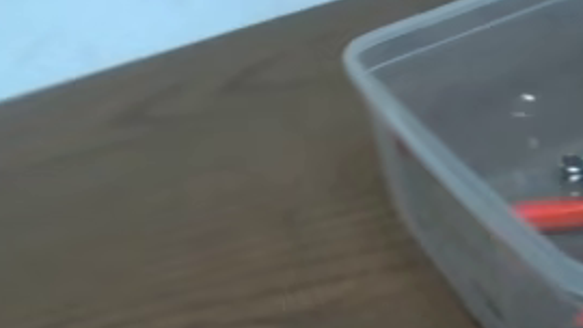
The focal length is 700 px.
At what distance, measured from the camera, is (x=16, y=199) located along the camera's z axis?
47.2 cm

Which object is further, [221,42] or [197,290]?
[221,42]

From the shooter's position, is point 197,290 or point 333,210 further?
point 333,210

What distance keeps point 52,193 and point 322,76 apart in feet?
0.675

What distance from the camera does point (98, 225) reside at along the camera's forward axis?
1.403 feet

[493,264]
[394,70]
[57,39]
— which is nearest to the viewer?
[493,264]

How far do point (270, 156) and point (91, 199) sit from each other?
119 mm

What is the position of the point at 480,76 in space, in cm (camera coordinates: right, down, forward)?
(9.5, -4.4, 35.3)

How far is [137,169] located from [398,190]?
0.653 ft

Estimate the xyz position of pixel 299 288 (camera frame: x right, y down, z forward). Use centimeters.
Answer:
(0.3, 6.1, 34.8)

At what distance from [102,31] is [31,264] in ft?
0.787

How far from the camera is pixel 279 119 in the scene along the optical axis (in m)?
0.481

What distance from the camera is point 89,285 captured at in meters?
0.383

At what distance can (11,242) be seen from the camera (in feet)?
1.421

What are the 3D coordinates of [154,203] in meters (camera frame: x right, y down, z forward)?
(-0.084, 0.024, 0.432)

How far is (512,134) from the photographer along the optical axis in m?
0.381

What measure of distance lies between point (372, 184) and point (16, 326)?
0.207m

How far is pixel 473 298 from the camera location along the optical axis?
0.295 metres

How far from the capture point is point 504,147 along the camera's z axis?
1.253 ft

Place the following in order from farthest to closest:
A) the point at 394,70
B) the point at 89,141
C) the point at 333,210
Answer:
the point at 89,141 > the point at 333,210 > the point at 394,70

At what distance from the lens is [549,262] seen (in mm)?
199

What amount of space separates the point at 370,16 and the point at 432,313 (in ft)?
1.057

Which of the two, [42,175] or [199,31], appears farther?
[199,31]
